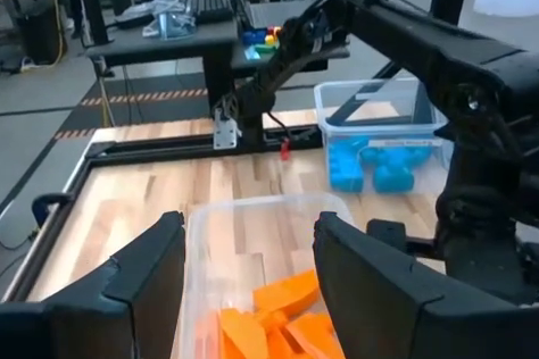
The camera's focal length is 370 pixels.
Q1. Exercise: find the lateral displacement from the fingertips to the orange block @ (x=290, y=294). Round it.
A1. right by 8 cm

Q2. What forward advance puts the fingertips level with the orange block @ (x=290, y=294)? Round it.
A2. 29 cm

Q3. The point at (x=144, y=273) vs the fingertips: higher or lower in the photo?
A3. lower

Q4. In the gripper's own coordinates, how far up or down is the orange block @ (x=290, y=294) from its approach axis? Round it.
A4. down by 26 cm

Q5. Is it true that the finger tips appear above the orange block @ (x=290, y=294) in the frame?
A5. yes

